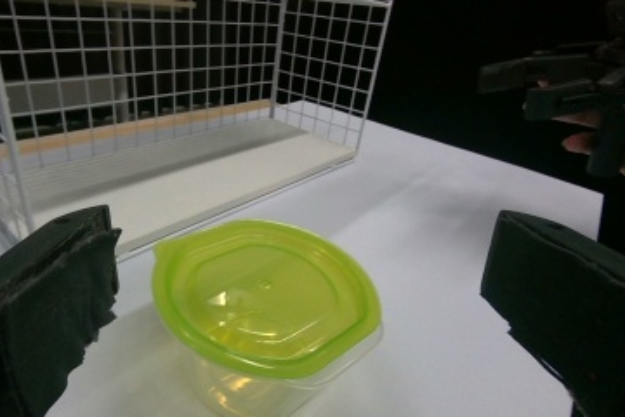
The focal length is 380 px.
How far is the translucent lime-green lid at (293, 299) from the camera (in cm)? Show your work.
True size ~ 10.3 cm
Edge pixels: (155, 299), (377, 299)
Size in the image = 377 - 155 = 222 px
Depth = focal length * true size / size in the image = 380 * 10.3 / 222 = 17.6 cm
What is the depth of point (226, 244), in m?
0.208
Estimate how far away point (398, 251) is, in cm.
33.1
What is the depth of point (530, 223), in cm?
7.9
